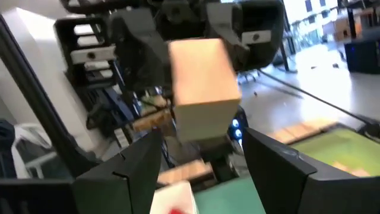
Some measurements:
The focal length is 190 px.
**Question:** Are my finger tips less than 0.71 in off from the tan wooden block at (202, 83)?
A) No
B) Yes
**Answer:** A) No

